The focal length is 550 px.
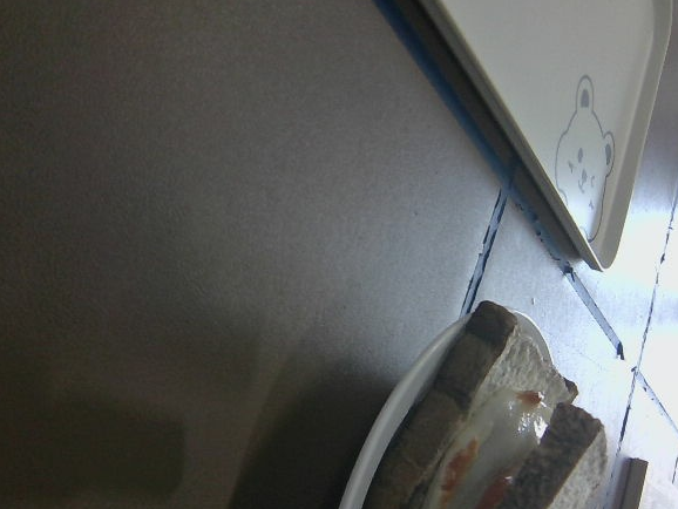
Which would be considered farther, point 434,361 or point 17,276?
point 434,361

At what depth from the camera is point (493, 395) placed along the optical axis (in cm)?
21.1

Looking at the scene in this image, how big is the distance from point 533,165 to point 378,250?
0.132 metres

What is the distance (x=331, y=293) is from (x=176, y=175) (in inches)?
3.00

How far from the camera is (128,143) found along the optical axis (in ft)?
0.464

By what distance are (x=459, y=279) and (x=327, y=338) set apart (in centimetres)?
9.7

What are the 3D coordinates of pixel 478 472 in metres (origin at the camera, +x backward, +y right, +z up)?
(-0.199, 0.051, -0.080)

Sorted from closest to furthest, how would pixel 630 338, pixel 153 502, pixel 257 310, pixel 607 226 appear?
pixel 153 502 < pixel 257 310 < pixel 607 226 < pixel 630 338

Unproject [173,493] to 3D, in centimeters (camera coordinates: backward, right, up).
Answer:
(-16.1, -4.9, -7.1)

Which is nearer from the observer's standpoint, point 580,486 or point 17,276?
point 17,276

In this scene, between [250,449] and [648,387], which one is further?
[648,387]

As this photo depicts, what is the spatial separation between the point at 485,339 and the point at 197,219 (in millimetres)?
115

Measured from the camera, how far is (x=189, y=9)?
0.150m

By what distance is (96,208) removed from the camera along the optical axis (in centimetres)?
13.7

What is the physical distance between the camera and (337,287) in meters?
0.206

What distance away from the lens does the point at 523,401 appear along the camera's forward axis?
0.215 m

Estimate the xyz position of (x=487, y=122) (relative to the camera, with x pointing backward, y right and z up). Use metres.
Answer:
(-0.279, 0.075, 0.067)

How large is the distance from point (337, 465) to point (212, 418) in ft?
0.228

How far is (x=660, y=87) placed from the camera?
522mm

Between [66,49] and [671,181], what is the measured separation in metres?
0.630

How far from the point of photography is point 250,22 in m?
0.166

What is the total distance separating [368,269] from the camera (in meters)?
0.219

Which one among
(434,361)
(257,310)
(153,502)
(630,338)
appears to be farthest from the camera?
(630,338)
